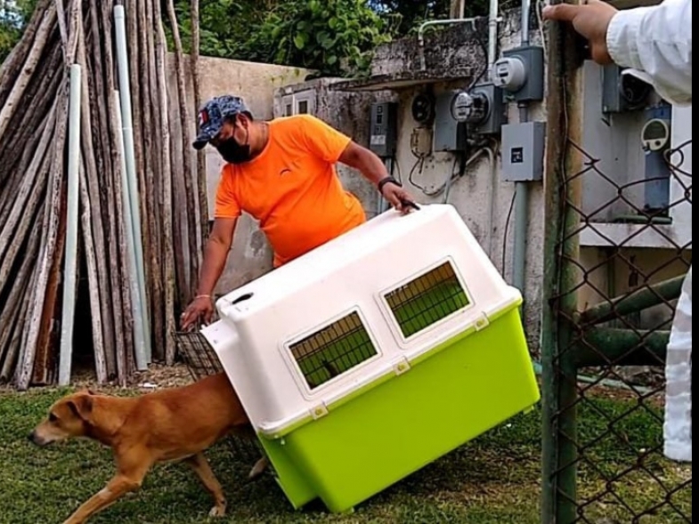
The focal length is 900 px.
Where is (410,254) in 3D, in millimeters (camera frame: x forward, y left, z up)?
(2852, -195, 23)

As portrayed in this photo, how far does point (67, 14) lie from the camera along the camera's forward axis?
5372mm

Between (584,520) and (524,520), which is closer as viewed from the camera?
(584,520)

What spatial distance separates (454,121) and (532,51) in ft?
2.80

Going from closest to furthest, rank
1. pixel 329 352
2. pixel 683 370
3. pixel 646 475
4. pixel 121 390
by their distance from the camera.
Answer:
pixel 683 370, pixel 329 352, pixel 646 475, pixel 121 390

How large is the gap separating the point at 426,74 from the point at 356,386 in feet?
11.5

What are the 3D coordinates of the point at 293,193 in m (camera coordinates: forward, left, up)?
(3.49, 0.22, 0.27)

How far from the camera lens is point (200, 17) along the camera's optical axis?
8.85 meters

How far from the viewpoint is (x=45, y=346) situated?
5025 millimetres

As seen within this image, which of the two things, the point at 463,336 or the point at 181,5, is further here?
the point at 181,5

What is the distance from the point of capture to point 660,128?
4.71 metres

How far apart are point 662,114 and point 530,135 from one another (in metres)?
0.72

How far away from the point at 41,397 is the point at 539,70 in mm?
3270

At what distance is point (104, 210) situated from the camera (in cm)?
531

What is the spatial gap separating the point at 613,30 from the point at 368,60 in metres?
5.85

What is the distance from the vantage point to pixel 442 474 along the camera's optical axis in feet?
11.4

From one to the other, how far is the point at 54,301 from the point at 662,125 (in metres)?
3.45

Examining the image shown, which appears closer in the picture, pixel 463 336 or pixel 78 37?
pixel 463 336

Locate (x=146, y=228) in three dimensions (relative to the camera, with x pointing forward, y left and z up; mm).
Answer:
(5494, 1243, 207)

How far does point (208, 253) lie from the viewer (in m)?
3.60

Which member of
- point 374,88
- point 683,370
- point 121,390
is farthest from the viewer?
point 374,88

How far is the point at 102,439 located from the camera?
3.09 meters

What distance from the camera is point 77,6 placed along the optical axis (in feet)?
17.4
